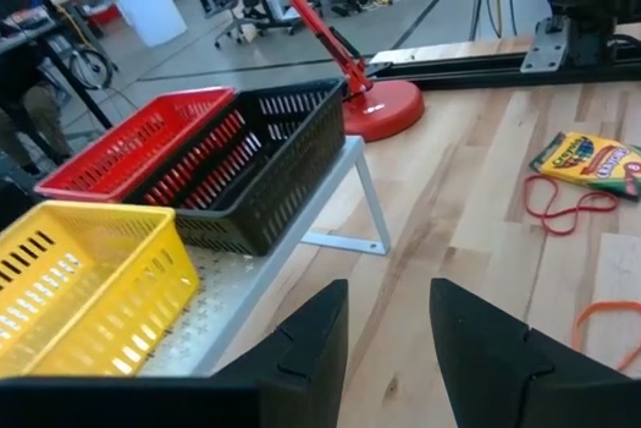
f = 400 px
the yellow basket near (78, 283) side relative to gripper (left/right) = left
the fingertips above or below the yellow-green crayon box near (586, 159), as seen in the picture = below
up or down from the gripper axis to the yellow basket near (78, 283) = down
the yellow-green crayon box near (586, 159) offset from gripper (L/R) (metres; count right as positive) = +0.24
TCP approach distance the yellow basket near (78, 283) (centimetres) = 17
